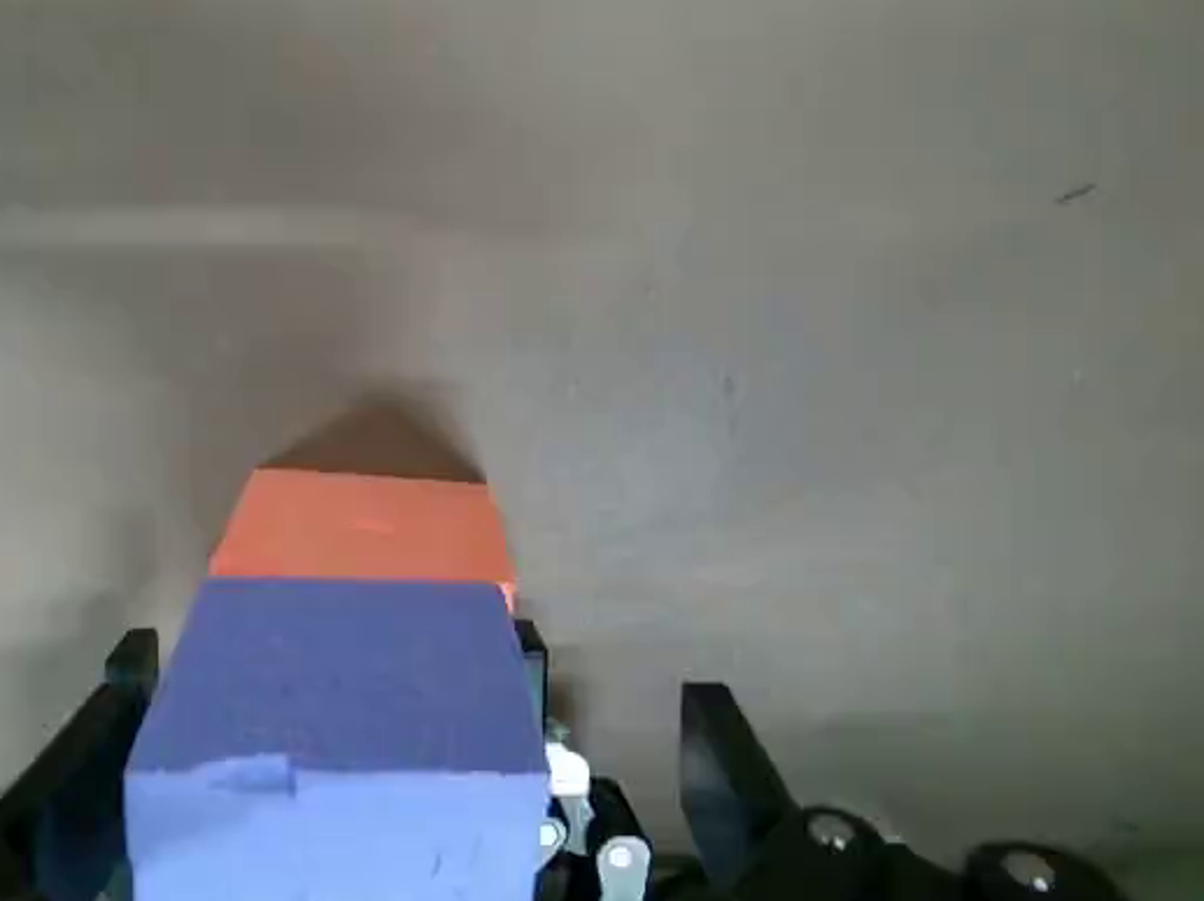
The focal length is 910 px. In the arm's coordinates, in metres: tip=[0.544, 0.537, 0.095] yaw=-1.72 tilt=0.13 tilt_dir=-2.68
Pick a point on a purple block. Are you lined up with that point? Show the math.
Purple block: at (336, 767)
Where the gripper would land: (421, 689)
Gap right in the image ≈ -0.011 m
Gap up in the image ≈ 0.015 m, ignoring height (the point only appears below the landing spot because of the viewpoint)
Image right, in the arm's axes = (cos(yaw), sin(yaw)) = (cos(-1.72), sin(-1.72)) = (-0.149, -0.989)
Image up, in the arm's axes = (-sin(yaw), cos(yaw)) = (0.989, -0.149)
Move = gap right * image right + gap up * image up = -0.011 * (-0.149, -0.989) + 0.015 * (0.989, -0.149) = (0.016, 0.009) m
Goal = tip + move = (0.544, 0.537) + (0.016, 0.009) = (0.560, 0.546) m
Distance to move = sqrt(0.016^2 + 0.009^2) = 0.018 m
Lined up (within 0.02 m)? 0.018 < 0.02, so yes
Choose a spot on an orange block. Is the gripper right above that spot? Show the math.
Orange block: at (299, 522)
Where the gripper would land: (421, 689)
Gap right in the image ≈ -0.025 m
Gap up in the image ≈ 0.013 m
Image right, in the arm's axes = (cos(yaw), sin(yaw)) = (cos(-1.72), sin(-1.72)) = (-0.149, -0.989)
Image up, in the arm's axes = (-sin(yaw), cos(yaw)) = (0.989, -0.149)
Move = gap right * image right + gap up * image up = -0.025 * (-0.149, -0.989) + 0.013 * (0.989, -0.149) = (0.017, 0.023) m
Goal = tip + move = (0.544, 0.537) + (0.017, 0.023) = (0.561, 0.560) m
Distance to move = sqrt(0.017^2 + 0.023^2) = 0.029 m
Lined up (within 0.02 m)? 0.029 >= 0.02, so no
